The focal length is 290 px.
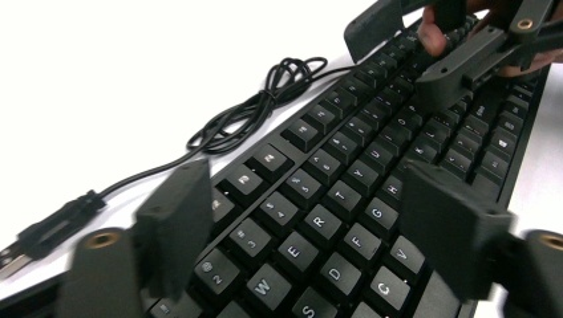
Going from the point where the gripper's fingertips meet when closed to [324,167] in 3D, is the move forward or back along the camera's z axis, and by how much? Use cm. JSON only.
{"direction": "forward", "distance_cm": 3.8}

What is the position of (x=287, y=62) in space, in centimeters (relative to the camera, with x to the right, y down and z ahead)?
(0.5, -7.5, 22.6)

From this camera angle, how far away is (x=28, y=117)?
0.17 m

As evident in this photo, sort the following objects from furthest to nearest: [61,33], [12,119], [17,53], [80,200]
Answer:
[61,33] > [17,53] > [12,119] > [80,200]

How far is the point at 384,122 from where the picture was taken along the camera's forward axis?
0.18 meters

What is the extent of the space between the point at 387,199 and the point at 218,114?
0.12 meters

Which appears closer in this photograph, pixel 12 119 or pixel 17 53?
pixel 12 119

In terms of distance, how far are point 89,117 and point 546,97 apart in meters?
0.37

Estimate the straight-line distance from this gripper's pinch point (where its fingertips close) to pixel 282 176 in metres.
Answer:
0.04

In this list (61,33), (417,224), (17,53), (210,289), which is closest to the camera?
(417,224)

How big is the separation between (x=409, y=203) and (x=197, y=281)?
0.08 meters

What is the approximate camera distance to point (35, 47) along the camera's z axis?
8.39 inches

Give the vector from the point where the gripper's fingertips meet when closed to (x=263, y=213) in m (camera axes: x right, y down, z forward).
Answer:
(-0.018, 0.018, 0.018)

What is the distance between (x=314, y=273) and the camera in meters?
0.12

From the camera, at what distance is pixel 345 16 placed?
0.31 metres

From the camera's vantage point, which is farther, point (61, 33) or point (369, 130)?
point (61, 33)

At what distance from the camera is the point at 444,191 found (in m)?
0.08

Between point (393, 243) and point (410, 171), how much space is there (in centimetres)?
5.8

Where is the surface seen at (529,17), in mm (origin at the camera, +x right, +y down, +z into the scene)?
(108, -61, 125)

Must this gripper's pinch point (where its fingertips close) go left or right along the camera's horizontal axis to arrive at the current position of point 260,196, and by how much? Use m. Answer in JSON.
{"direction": "left", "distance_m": 0.020}

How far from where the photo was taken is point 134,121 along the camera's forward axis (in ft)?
0.60

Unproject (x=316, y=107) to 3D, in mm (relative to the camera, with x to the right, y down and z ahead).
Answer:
(22, -32, 179)

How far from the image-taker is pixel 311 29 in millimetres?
286

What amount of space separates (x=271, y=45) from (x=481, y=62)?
0.574 feet

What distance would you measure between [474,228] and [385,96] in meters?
0.15

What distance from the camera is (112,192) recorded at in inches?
5.89

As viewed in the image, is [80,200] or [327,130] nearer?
[80,200]
